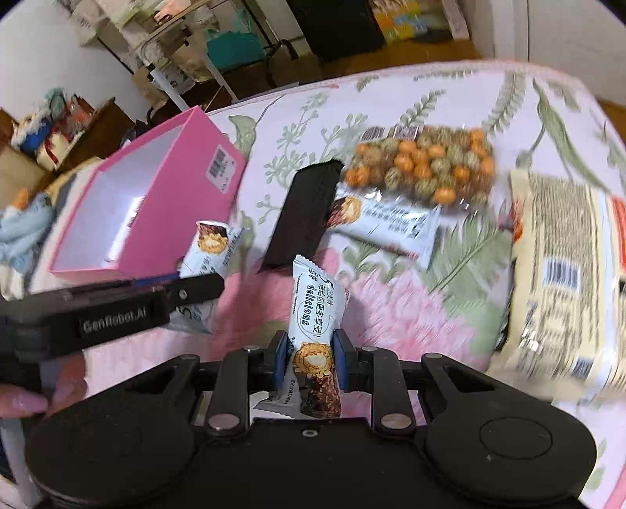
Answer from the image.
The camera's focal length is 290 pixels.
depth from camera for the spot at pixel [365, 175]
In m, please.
approx. 0.255 m
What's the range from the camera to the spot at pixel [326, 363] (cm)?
approx. 12.4 cm
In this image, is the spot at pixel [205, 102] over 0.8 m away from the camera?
yes
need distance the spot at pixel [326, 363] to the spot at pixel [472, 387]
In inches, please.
approx. 2.6 in
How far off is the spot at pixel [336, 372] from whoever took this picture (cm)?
approx. 11.7 cm
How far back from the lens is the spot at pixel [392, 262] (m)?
approx. 0.228 m
